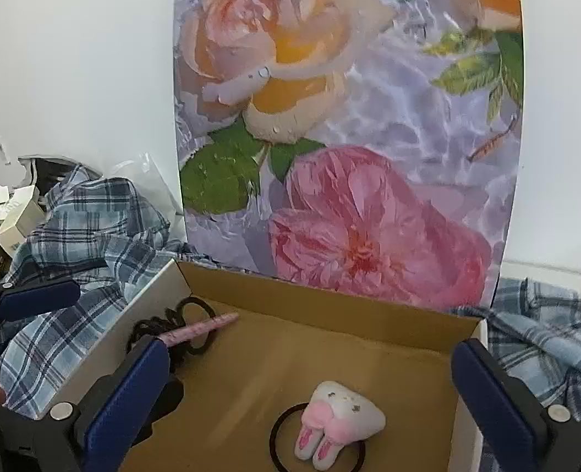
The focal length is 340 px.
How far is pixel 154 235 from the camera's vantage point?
359 mm

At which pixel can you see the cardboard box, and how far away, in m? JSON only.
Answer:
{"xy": [336, 315], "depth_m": 0.223}

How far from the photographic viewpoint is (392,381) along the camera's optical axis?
19.3 centimetres

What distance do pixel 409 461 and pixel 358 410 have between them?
46mm

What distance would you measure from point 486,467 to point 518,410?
5.05 inches

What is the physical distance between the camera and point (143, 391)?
3.44 inches

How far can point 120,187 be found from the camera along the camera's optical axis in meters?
0.375

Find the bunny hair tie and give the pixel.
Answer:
(342, 425)

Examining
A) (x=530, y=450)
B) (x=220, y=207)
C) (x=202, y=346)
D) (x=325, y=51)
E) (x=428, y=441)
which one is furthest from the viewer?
(x=220, y=207)

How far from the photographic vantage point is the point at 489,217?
192mm

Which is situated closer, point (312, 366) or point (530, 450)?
point (530, 450)

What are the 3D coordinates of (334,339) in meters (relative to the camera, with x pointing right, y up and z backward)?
(0.031, -0.072, -0.228)

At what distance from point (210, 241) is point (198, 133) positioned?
0.347 feet

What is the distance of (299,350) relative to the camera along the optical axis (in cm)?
22.6

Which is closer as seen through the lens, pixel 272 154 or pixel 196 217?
pixel 272 154

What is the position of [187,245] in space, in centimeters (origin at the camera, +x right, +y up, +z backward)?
(-10.7, -1.0, -33.9)

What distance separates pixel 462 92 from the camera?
17.6cm

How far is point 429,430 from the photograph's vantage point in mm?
161

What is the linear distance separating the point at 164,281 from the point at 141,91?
0.249 m
